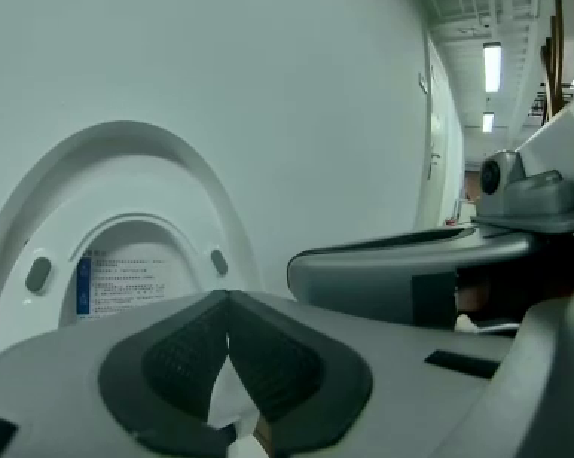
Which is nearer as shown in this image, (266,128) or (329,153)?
(266,128)

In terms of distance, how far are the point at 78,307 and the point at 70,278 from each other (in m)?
0.041

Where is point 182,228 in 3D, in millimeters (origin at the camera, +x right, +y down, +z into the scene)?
(-157, 3, 317)

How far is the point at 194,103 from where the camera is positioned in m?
0.305

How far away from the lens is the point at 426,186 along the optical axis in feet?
5.714

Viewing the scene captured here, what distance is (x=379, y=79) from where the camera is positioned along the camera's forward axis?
827mm

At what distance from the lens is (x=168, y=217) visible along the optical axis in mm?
299

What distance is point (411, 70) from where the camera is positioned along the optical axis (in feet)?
3.840

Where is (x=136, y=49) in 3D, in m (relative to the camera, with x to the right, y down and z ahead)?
(-0.208, -0.259, 0.208)

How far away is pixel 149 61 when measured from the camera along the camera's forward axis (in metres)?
0.229

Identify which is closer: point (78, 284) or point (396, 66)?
point (78, 284)

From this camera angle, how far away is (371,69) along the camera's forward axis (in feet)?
2.477

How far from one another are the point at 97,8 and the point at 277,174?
1.501 ft

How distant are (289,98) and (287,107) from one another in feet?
0.078

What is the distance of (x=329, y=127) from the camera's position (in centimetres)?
60.1

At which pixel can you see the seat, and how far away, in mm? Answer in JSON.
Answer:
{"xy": [30, 235], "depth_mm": 155}

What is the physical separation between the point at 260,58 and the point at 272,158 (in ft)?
0.715

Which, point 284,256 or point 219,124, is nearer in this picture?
point 219,124
